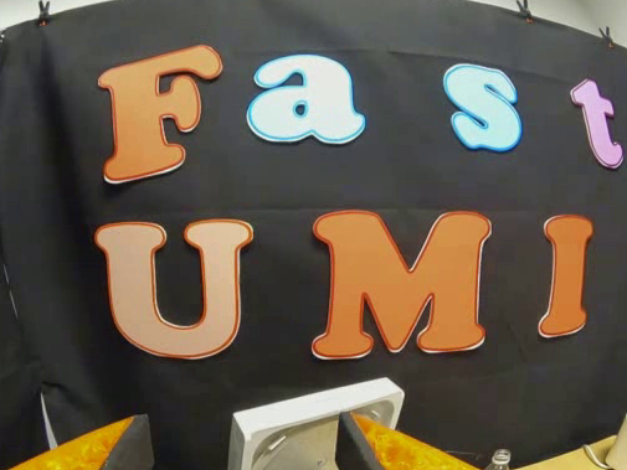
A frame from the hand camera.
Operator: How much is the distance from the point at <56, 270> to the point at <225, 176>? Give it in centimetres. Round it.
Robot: 44
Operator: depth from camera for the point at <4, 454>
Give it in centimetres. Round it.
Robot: 47
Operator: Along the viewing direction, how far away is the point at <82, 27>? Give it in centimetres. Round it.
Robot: 75
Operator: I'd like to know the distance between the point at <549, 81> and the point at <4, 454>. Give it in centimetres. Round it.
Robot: 148
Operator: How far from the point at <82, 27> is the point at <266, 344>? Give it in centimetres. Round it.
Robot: 96
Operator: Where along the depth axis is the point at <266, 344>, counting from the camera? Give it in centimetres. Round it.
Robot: 72
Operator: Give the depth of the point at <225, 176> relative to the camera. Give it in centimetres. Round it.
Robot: 74
